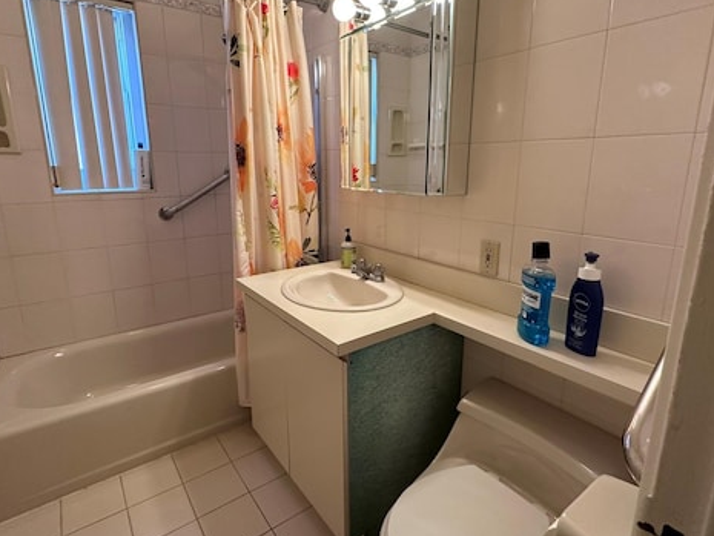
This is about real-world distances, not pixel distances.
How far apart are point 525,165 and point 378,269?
2.10ft

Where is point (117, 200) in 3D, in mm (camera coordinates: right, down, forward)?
(-1229, -351, 1981)

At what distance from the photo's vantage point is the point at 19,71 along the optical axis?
64.7 inches

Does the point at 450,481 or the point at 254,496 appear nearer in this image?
the point at 450,481

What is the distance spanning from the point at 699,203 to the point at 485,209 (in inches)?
38.5

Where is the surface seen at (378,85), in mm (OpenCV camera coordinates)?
(81, -694, 1452)

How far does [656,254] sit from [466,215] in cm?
52

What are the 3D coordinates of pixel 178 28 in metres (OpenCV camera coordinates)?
(-0.91, -1.23, 1.93)

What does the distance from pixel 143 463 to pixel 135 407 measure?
0.88 feet

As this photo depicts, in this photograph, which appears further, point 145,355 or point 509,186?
point 145,355

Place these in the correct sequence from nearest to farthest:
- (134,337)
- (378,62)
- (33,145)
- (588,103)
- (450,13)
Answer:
(588,103) < (450,13) < (378,62) < (33,145) < (134,337)

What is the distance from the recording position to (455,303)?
1.29m

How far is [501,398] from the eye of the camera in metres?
1.18

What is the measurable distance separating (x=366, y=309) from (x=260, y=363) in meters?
0.54

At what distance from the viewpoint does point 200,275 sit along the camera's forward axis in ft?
7.61

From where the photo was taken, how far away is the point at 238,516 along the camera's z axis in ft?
4.85

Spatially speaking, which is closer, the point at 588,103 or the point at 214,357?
the point at 588,103

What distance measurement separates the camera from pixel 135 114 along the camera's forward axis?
197cm

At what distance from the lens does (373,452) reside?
3.95 feet

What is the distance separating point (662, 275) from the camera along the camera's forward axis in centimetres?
89

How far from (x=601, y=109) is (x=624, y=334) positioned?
535 millimetres

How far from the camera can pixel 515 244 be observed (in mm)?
1159

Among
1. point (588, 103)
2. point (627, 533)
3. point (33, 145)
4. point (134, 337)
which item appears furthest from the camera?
point (134, 337)
